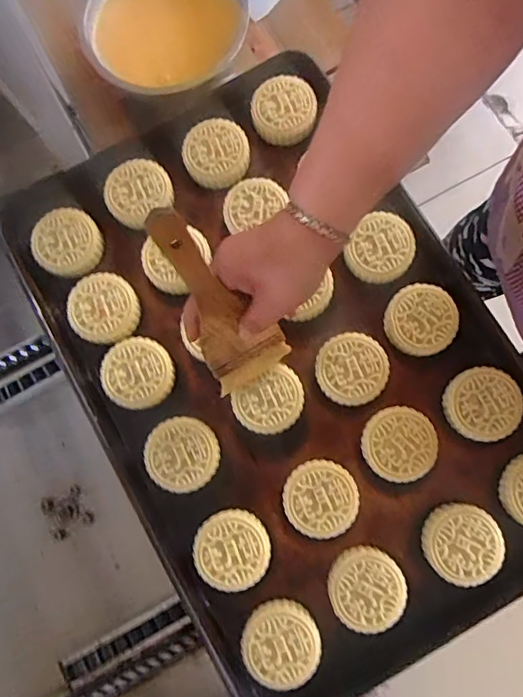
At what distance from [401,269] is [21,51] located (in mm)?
643

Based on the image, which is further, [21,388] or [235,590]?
[21,388]

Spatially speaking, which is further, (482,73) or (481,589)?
(481,589)

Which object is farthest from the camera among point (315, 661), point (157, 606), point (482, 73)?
point (157, 606)

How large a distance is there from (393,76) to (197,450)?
36.2cm

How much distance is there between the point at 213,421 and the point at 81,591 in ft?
0.739

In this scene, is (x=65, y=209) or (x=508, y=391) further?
(x=65, y=209)

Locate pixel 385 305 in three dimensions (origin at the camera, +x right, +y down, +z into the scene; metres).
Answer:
(0.133, -0.047, 0.537)

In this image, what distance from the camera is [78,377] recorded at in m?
0.525

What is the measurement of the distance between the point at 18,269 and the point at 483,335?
49.7 centimetres

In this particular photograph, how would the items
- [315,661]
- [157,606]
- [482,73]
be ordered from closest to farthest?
1. [482,73]
2. [315,661]
3. [157,606]

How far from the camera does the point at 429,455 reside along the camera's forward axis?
489 mm

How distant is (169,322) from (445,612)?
15.52 inches

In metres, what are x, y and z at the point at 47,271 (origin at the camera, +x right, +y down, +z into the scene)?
(-0.230, -0.084, 0.553)

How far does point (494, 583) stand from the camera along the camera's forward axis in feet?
1.539

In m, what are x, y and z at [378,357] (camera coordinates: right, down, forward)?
(0.119, 0.009, 0.508)

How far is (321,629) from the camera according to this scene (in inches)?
18.94

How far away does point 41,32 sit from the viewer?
0.764 metres

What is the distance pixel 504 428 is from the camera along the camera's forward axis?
48.6cm

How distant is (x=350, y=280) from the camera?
54.1 cm

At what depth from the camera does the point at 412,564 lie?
1.628 feet

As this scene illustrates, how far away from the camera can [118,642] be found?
1.656ft

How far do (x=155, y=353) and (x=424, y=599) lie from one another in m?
0.356
